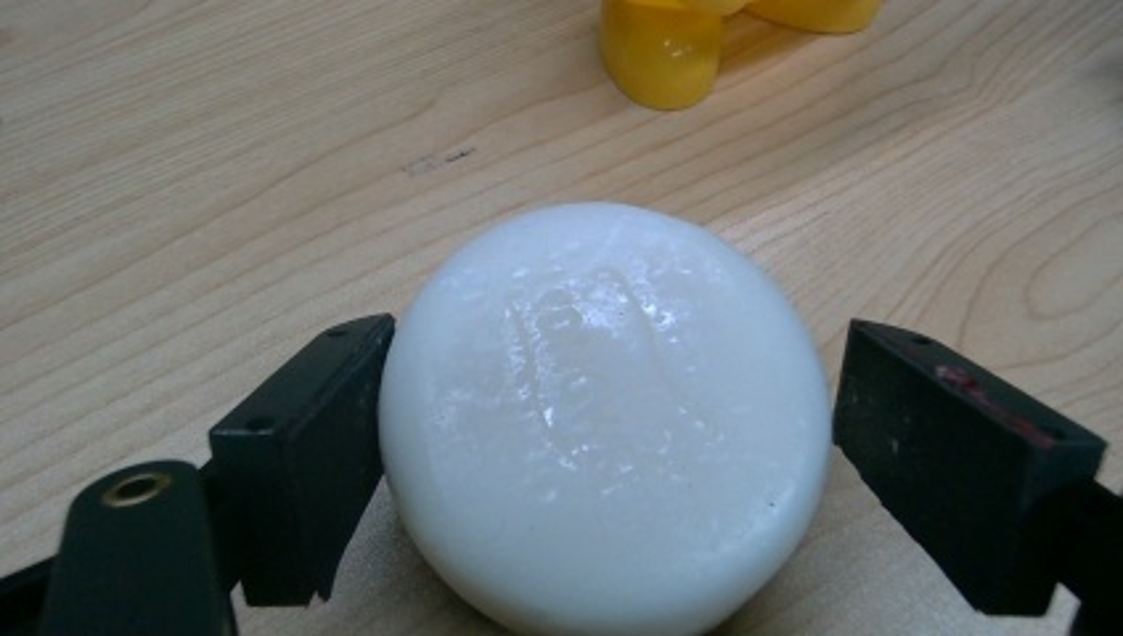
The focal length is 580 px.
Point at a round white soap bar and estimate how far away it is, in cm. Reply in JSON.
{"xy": [605, 414], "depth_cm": 7.1}
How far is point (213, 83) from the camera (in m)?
0.158
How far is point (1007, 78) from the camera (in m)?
0.159
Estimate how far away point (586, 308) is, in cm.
7.5
